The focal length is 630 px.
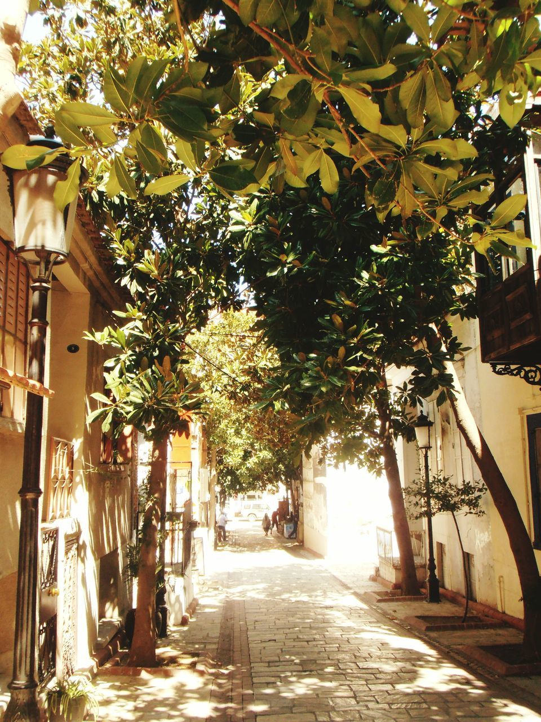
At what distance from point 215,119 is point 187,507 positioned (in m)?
13.3

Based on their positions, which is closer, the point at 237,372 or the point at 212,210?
the point at 212,210

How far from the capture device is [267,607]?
49.1 ft

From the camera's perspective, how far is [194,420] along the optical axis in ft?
25.9

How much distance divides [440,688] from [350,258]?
5562mm

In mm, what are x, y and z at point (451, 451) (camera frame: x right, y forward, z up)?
(4498, 15750, -2245)

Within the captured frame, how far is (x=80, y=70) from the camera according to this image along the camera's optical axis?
31.3 ft

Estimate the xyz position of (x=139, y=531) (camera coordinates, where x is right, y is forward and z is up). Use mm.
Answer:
(-2181, 10562, -2838)

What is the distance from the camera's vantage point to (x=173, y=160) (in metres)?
9.89

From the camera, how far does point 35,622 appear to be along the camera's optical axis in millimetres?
3734

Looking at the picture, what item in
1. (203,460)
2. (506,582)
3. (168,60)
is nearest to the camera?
(168,60)

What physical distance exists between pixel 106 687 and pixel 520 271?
25.6 feet

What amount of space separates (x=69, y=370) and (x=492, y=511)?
344 inches

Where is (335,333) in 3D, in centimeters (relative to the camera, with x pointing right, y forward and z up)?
(67, 652, 29)

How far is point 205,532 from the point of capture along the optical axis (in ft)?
74.9

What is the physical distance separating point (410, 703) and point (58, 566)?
4.44 meters

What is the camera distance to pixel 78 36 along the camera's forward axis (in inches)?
376

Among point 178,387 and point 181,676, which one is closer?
point 178,387

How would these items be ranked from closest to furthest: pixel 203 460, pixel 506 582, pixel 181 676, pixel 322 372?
pixel 322 372
pixel 181 676
pixel 506 582
pixel 203 460

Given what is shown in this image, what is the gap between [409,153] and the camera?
3.05 metres

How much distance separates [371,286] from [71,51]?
20.9ft

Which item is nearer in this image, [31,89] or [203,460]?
[31,89]

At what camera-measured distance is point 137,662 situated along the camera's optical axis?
8.96 m
